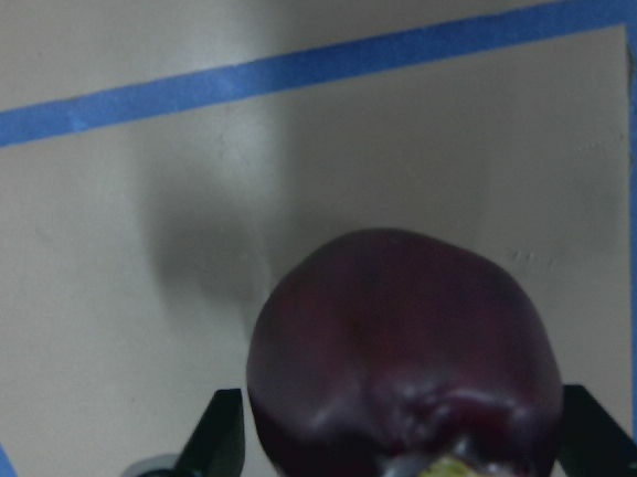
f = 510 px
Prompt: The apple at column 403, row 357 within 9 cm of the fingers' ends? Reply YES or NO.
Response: YES

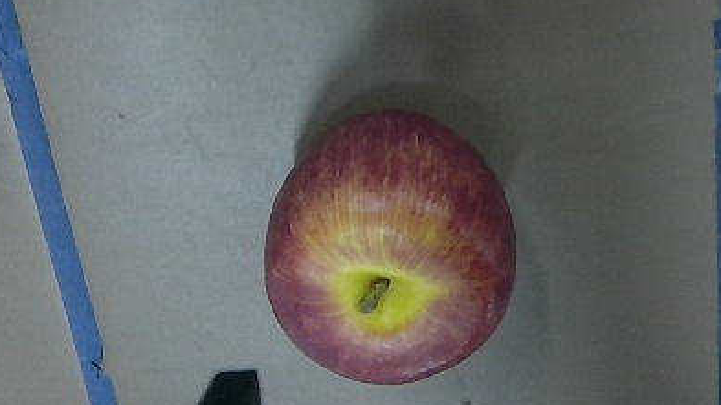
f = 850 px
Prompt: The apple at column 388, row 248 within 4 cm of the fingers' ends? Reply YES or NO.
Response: NO

